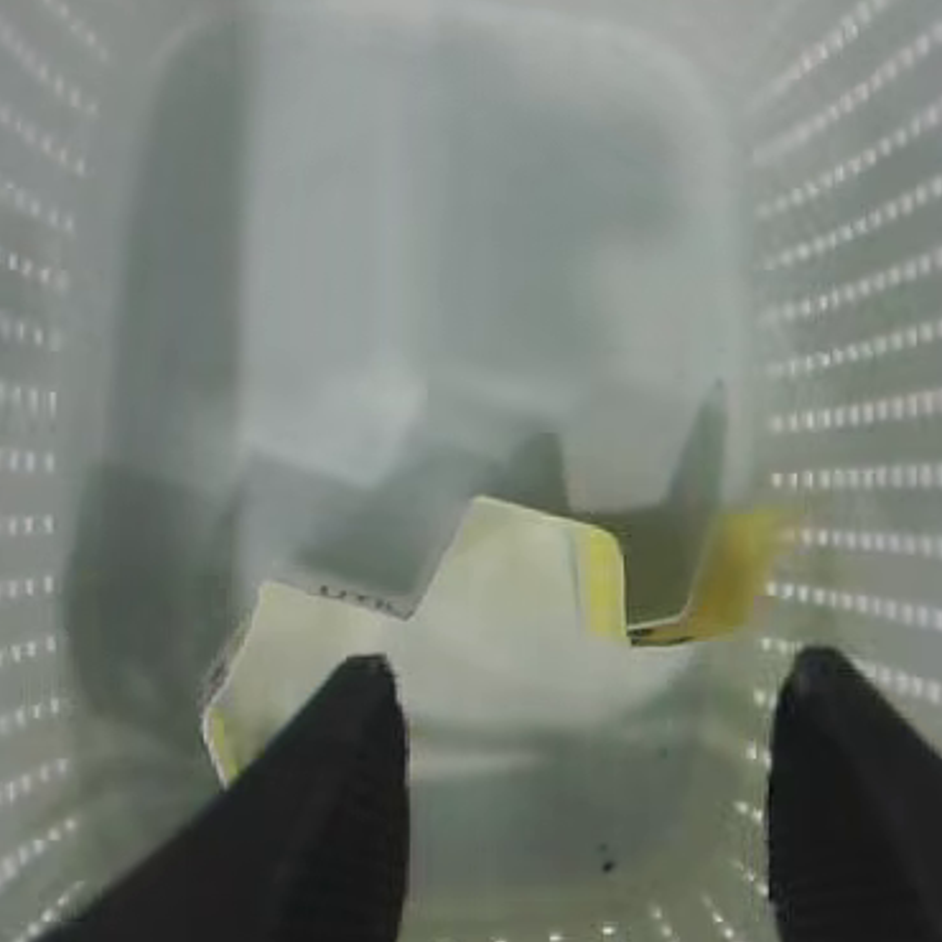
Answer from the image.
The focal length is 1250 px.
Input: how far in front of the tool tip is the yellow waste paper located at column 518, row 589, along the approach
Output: 11.1 centimetres.
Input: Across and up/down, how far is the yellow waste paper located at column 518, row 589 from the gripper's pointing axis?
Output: Left by 1.1 centimetres, down by 5.8 centimetres.
